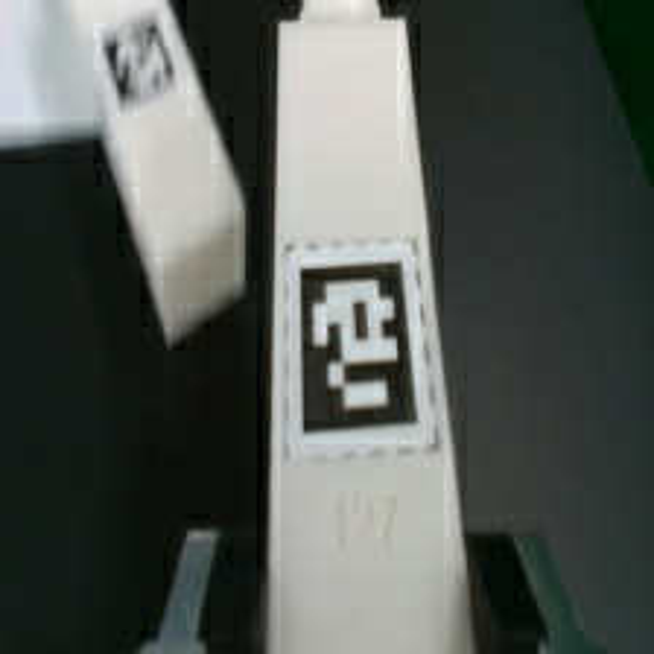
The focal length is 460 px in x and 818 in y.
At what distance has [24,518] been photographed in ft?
0.465

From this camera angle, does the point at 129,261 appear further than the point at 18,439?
Yes

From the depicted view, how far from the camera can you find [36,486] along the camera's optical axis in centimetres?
14.5

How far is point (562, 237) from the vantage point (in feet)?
0.705

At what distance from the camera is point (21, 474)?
0.474 feet

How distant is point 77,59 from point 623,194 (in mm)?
254

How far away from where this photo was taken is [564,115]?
237 mm

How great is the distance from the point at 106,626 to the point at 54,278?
0.233 feet

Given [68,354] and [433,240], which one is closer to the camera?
[68,354]

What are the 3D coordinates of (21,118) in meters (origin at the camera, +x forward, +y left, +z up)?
(0.178, 0.120, 0.044)

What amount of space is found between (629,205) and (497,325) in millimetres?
91

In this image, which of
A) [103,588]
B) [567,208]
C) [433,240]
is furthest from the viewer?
[567,208]

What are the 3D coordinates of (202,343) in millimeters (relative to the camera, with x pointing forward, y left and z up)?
(167, 47, -4)

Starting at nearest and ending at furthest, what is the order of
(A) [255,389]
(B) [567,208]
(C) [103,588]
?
(C) [103,588]
(A) [255,389]
(B) [567,208]

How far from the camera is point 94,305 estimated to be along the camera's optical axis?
0.163 metres

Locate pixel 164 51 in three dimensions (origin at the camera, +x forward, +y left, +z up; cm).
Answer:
(16.5, 5.9, 5.4)

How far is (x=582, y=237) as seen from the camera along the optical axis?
217mm

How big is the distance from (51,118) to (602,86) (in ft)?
0.871

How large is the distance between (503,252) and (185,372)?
0.453 ft

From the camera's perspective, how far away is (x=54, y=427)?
5.91 inches

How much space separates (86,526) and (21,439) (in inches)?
1.05

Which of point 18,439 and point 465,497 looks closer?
point 18,439

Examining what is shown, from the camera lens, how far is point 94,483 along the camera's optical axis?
148 millimetres
